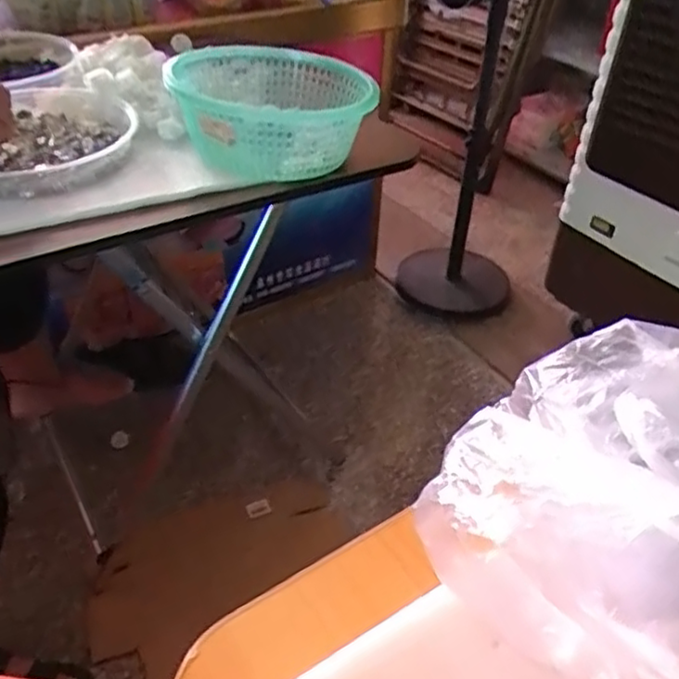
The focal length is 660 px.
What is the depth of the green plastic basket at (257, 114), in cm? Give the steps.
Edges: (165, 88), (379, 88)
Physical size ≈ 25.5 cm
Size in pixels = 379 - 165 = 214 px
Depth = focal length × physical size / size in pixels = 660 × 25.5 / 214 = 78.6 cm
